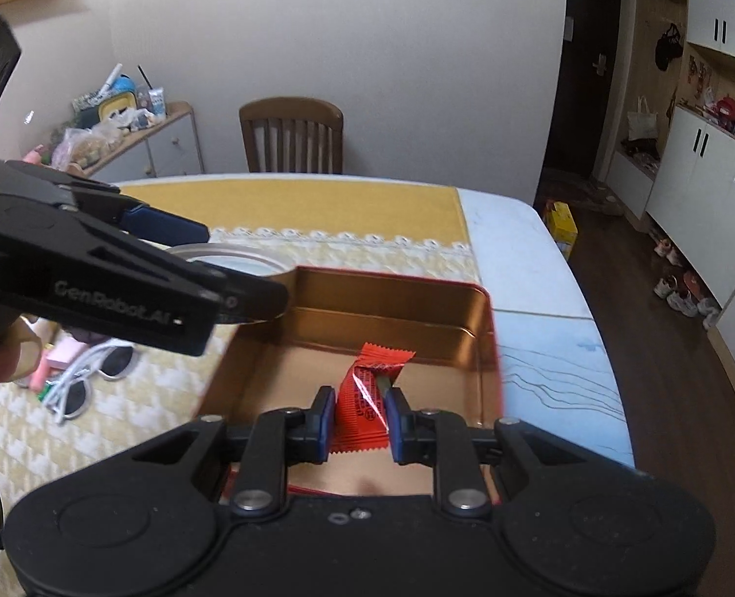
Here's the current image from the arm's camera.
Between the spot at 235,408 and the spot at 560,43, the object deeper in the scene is the spot at 560,43.
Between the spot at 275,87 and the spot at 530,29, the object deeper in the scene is the spot at 275,87.
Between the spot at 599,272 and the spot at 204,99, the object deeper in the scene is the spot at 599,272.
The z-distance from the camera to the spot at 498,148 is 1142mm.
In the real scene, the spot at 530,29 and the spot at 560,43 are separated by 114mm, point to point.
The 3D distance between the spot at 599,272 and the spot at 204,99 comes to 1986mm.
